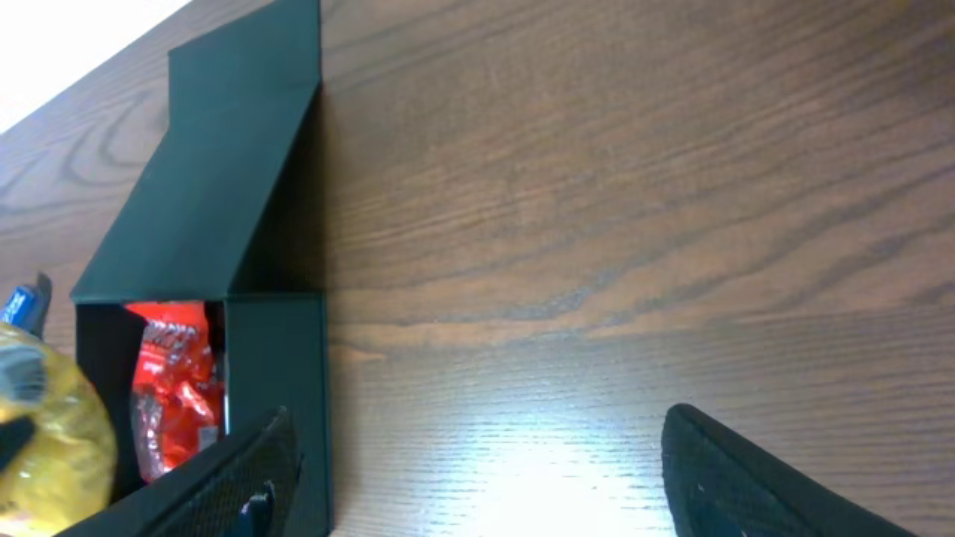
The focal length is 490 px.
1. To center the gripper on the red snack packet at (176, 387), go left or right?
left
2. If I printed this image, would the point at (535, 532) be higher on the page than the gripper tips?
no
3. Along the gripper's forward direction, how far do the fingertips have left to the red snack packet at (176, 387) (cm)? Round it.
22 cm
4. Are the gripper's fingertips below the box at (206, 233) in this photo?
yes
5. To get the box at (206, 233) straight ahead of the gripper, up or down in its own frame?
down
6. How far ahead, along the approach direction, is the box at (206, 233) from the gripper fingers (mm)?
241 mm
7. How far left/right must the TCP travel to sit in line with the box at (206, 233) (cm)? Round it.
left: 19 cm
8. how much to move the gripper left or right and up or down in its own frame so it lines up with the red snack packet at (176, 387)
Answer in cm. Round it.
left: 23 cm / down: 17 cm
